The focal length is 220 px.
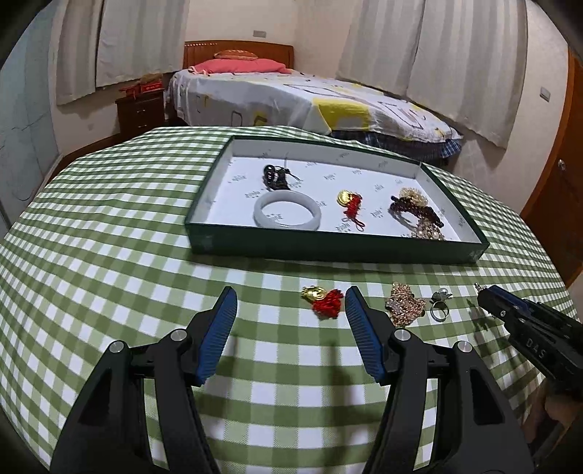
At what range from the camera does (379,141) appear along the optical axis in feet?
2.234

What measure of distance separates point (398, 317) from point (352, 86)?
5.765 feet

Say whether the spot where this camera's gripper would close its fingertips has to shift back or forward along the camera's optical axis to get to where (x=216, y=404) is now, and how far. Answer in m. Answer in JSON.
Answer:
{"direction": "back", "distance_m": 0.034}

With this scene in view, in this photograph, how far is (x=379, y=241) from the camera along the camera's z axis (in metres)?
0.172

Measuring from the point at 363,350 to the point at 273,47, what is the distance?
290.0cm

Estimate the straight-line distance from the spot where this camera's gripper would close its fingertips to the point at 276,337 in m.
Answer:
0.034

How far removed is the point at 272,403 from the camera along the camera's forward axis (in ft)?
0.339

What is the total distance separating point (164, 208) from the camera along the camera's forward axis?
0.705 ft

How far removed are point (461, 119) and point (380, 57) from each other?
2.748 feet

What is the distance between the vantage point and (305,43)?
1908 mm

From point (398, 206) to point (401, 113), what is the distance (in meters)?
0.899

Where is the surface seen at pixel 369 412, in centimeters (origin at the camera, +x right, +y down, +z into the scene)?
(4.8, 11.0, 10.0)

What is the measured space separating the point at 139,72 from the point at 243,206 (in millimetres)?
2246

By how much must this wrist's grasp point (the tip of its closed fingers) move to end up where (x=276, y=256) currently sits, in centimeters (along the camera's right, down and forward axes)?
(-1.2, -1.7, 5.2)

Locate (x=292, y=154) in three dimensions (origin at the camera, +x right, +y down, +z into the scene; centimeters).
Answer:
(0.1, -12.2, 32.2)

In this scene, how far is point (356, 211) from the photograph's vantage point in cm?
24.3

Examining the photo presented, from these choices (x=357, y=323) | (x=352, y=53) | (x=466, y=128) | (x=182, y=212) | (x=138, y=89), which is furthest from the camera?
(x=352, y=53)

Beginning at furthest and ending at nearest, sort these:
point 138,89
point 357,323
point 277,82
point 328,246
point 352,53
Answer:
1. point 352,53
2. point 138,89
3. point 277,82
4. point 328,246
5. point 357,323

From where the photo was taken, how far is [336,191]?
10.87 inches

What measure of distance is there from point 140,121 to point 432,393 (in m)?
2.210

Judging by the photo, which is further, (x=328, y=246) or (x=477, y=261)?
(x=477, y=261)

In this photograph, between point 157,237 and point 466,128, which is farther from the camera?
point 466,128

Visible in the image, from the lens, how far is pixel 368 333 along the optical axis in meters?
0.080

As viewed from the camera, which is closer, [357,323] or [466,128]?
[357,323]

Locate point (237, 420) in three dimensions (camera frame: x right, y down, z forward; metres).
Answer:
(-0.031, 0.104, 0.092)

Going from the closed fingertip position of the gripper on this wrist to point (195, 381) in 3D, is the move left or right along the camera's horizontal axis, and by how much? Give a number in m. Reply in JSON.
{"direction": "left", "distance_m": 0.032}

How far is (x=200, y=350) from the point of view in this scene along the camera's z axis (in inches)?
2.66
